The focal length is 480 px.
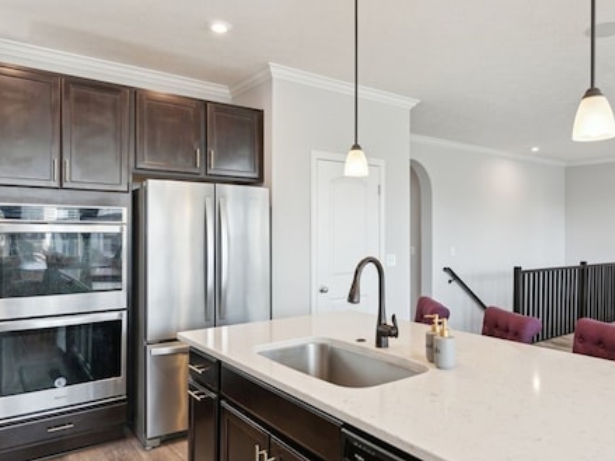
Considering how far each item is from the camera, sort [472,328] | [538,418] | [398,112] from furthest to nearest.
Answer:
[472,328], [398,112], [538,418]

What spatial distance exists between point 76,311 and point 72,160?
985 mm

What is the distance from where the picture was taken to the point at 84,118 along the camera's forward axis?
3.32 metres

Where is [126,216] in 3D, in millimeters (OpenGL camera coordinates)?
(-1241, 97, -3458)

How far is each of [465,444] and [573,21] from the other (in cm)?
276

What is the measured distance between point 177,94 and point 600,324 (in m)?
3.44

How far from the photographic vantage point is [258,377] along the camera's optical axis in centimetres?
184

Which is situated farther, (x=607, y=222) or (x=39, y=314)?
(x=607, y=222)

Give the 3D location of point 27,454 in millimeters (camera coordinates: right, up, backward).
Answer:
(-1746, -1409, -3184)

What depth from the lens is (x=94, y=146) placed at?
336cm

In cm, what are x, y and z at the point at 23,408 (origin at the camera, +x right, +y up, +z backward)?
(-174, -110, -313)

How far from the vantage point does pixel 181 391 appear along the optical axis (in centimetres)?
340

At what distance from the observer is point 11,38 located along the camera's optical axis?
341cm

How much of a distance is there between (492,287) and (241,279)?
4.84 meters

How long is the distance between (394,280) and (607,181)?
17.9ft

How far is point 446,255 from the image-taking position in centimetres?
657

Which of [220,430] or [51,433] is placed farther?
[51,433]

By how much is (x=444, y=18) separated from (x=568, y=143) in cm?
464

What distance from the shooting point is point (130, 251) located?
3.48 m

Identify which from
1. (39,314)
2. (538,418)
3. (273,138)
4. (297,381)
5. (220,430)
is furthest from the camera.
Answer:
(273,138)

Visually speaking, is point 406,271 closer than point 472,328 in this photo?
Yes

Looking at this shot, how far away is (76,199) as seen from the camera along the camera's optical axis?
334cm

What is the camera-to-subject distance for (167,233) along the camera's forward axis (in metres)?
3.32
